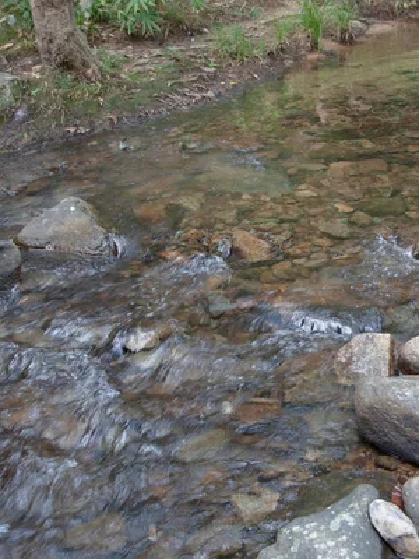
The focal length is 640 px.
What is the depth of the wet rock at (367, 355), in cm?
288.1
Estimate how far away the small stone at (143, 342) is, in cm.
321.7
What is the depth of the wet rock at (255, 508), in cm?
223.6
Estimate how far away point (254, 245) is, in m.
3.973
